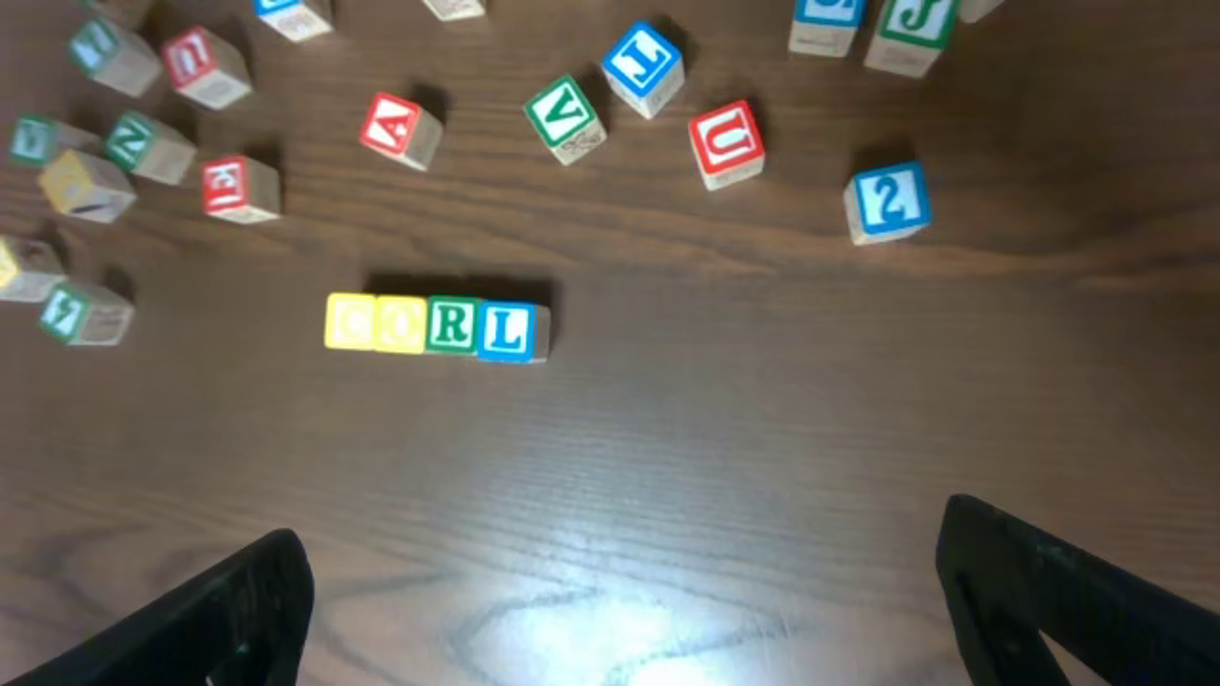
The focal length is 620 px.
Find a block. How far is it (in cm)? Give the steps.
Position in the image: (887, 201)
Opposite edges: (880, 170), (895, 239)
Apparent size = √((895 - 880)² + (239 - 170)²) = 71 px
Actual size ≈ 3.3 cm
Depth = focal length × actual size / apparent size = 620 × 3.3 / 71 = 28.8 cm
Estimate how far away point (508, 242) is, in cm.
35.2
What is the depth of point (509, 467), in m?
0.350
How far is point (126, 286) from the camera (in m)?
0.405
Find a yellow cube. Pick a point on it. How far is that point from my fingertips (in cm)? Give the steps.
Where the fingertips would meet: at (602, 567), depth ≈ 9.5 cm
Yellow cube: at (401, 311), depth ≈ 33.2 cm
Forward = object depth - fingertip depth = 33.2 - 9.5 = 23.7 cm
Right of the fingertips ≈ -10.8 cm
Down from the fingertips ≈ -5.0 cm
Distance = √(forward² + right² + down²) = √(23.7² + (-10.8)² + (-5.0)²) = 26.5 cm
